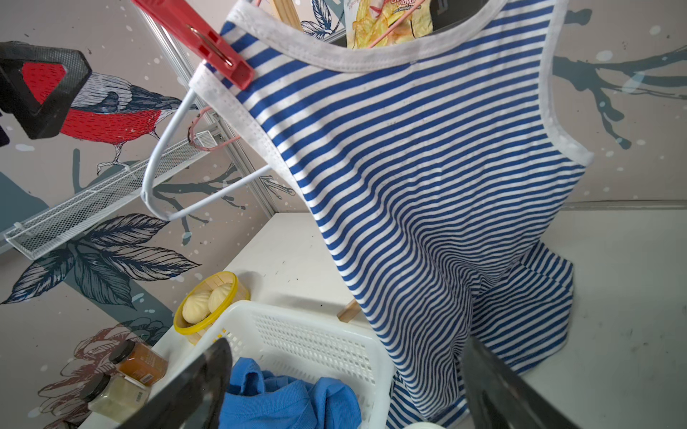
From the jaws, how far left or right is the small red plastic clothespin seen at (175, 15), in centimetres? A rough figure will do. left by 8
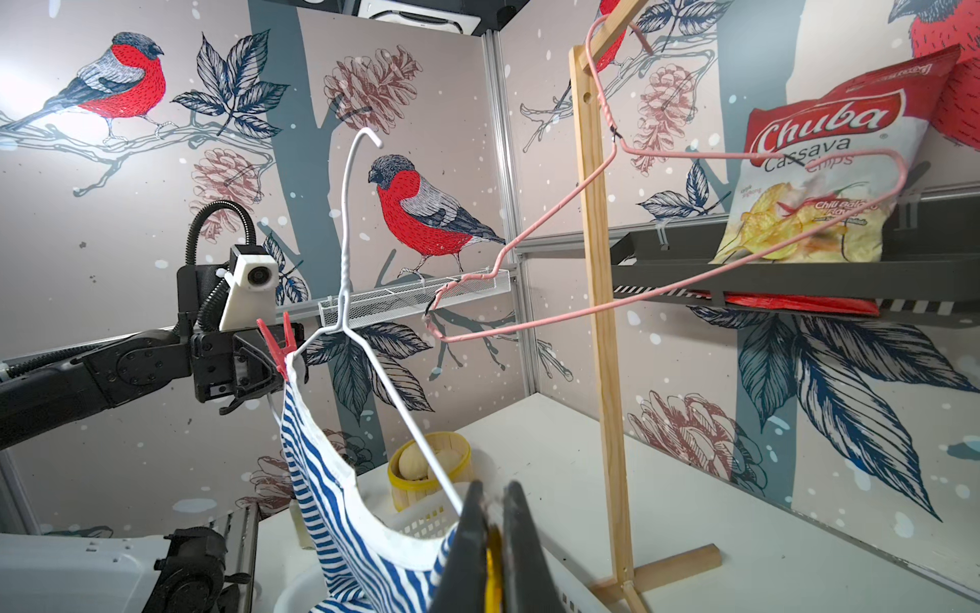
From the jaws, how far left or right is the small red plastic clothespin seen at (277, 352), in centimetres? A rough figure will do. left by 19
